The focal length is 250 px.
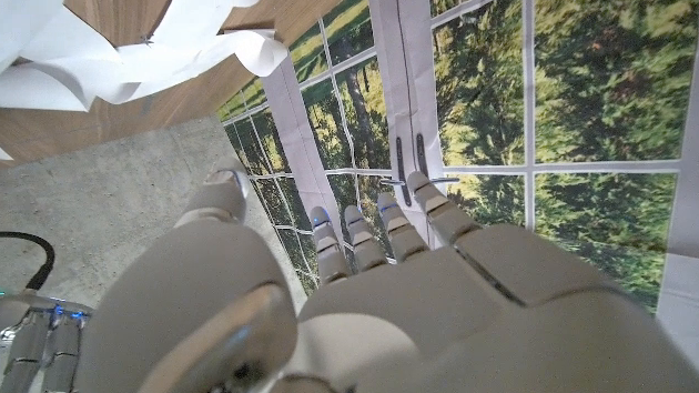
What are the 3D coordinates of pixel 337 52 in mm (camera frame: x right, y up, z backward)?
(-23, 257, -488)

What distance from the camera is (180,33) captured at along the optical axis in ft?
1.05

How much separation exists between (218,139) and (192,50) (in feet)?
2.21

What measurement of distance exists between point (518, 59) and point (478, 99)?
5.6 centimetres

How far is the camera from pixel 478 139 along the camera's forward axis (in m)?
0.36

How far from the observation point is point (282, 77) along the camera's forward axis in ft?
2.04

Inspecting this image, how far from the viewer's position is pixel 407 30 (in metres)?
0.38

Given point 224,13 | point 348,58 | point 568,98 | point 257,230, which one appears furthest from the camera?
point 257,230

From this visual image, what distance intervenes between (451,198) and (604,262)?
7.58 inches

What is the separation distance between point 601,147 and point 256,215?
1.02 m

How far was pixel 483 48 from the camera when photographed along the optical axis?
0.32 m

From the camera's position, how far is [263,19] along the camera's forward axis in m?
0.39

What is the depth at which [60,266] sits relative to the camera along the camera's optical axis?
659 mm

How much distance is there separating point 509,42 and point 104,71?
504mm

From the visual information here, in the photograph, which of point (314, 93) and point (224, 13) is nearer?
point (224, 13)

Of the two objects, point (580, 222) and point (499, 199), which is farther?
point (499, 199)

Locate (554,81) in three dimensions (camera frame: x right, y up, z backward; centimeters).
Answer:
(23.1, 11.9, -28.8)

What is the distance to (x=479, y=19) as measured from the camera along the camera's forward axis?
31.9 cm

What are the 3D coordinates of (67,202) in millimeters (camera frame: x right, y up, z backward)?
(-796, -17, -677)

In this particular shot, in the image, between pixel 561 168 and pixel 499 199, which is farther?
pixel 499 199

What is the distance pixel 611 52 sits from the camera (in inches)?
10.01

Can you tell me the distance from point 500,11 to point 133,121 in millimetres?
829

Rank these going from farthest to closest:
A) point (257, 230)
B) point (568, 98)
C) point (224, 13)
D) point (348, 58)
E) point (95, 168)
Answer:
1. point (257, 230)
2. point (95, 168)
3. point (348, 58)
4. point (224, 13)
5. point (568, 98)
